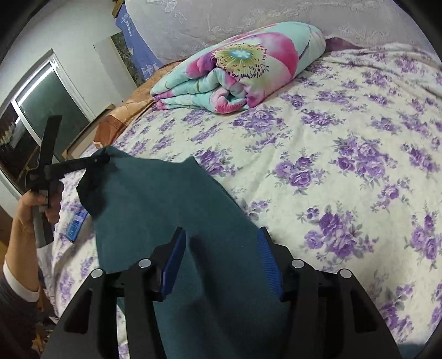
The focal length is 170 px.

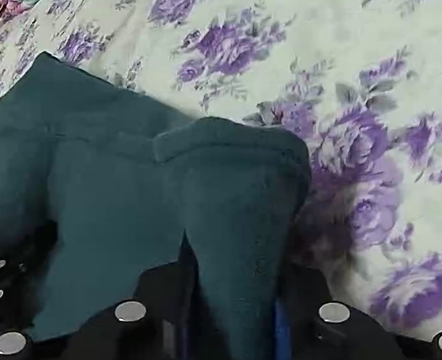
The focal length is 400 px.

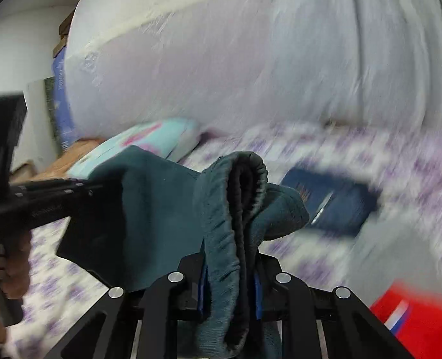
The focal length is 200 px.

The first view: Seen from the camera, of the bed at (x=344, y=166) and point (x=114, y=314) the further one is the bed at (x=344, y=166).
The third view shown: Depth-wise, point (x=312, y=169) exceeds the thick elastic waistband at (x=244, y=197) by 35.4 centimetres.
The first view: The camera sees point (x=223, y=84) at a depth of 24.6 centimetres.
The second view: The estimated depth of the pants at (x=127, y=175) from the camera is 17.6 centimetres.
